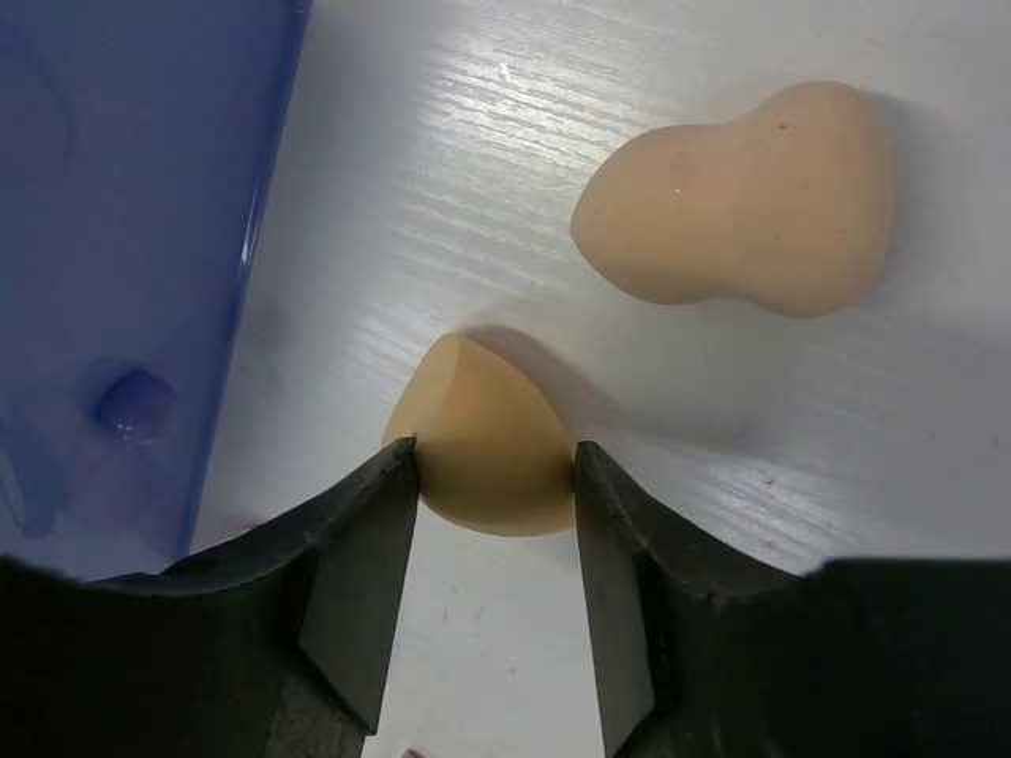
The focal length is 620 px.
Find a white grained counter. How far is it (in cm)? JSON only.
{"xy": [476, 142], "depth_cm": 14.5}
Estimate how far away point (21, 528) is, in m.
0.157
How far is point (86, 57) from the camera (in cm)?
10.9
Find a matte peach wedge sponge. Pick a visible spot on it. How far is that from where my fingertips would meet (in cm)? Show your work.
Where the fingertips would meet: at (495, 454), depth ~ 14.9 cm
Matte peach wedge sponge: at (482, 450), depth ~ 13.5 cm
Ahead = object depth - fingertip depth = 13.5 - 14.9 = -1.4 cm
Right of the fingertips ~ -0.2 cm
Down from the fingertips ~ -0.3 cm
Distance = sqrt(ahead**2 + right**2 + down**2) = sqrt((-1.4)**2 + (-0.2)**2 + (-0.3)**2) = 1.4 cm
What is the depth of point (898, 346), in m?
0.128
